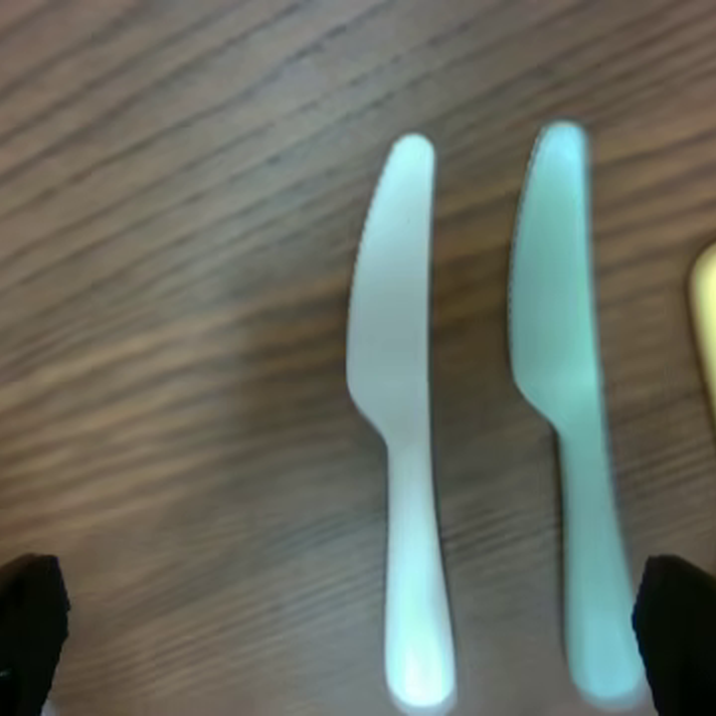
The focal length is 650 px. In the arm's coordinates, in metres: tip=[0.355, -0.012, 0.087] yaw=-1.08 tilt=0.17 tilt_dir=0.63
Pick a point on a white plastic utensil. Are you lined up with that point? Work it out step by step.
White plastic utensil: pixel (388, 335)
Going straight down, the gripper lands at: (349, 391)
Gap right in the picture ≈ 0.011 m
Gap up in the picture ≈ 0.017 m
Picture right, in the arm's axes = (cos(yaw), sin(yaw)) = (cos(-1.08), sin(-1.08)) = (0.471, -0.882)
Picture up, in the arm's axes = (-sin(yaw), cos(yaw)) = (0.882, 0.471)
Move = gap right × picture right + gap up × picture up = 0.011 × (0.471, -0.882) + 0.017 × (0.882, 0.471) = (0.020, -0.002) m
Goal = tip + move = (0.355, -0.012) + (0.020, -0.002) = (0.375, -0.014) m
Distance to move = √(0.020² + (-0.002)²) = 0.02010 m
Lined up (within 0.02 m)? 0.02010 ≥ 0.02, so no
